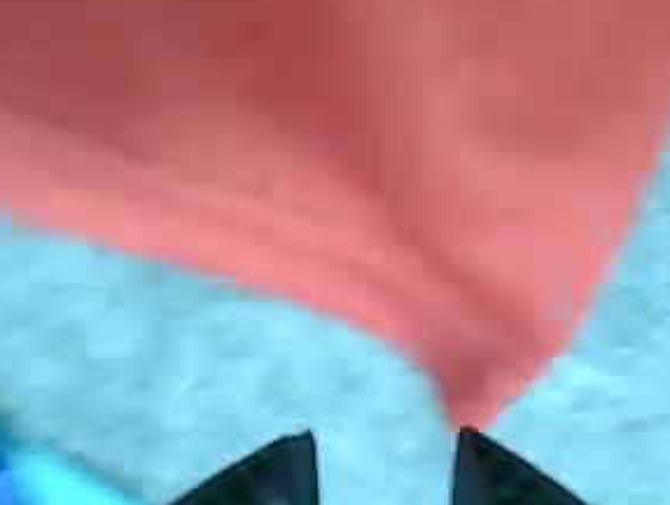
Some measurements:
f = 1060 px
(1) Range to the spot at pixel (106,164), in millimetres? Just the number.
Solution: 166
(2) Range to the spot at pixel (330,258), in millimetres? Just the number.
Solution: 177
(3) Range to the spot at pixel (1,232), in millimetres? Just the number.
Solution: 167
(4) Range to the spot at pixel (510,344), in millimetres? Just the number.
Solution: 190
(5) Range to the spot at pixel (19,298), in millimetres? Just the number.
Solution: 172
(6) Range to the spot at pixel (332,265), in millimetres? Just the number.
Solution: 178
